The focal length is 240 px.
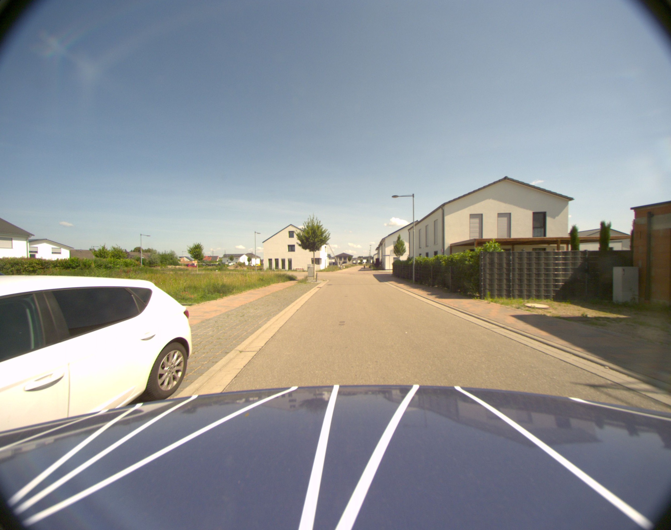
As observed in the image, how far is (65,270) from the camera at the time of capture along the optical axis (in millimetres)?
26389

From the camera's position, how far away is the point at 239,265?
51738 mm

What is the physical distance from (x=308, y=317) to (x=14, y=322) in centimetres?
629

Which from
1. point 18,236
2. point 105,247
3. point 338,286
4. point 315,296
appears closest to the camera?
point 315,296

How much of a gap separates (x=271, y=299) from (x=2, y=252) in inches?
1727

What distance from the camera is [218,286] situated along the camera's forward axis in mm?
12361

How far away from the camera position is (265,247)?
49032 millimetres

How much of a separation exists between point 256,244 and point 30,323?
112 ft

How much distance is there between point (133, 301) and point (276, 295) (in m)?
10.1

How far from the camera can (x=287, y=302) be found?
10.5m

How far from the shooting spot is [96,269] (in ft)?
90.7

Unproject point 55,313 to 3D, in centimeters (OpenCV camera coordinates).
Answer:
(-226, 37, 189)

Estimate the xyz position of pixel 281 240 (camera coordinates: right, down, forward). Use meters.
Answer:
(-11.38, -5.59, 48.53)

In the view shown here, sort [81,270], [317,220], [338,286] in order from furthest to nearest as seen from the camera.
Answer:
[81,270], [317,220], [338,286]

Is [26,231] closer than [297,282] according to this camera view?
No

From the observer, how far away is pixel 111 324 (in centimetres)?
240

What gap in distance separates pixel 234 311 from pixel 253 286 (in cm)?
782

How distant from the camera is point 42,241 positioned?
5222cm

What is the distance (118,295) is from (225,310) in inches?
247

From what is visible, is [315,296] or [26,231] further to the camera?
[26,231]

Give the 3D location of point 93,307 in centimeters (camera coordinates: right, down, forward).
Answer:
(-223, 37, 216)

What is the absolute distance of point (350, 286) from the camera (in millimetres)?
17644

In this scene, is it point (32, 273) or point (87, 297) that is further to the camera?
point (32, 273)
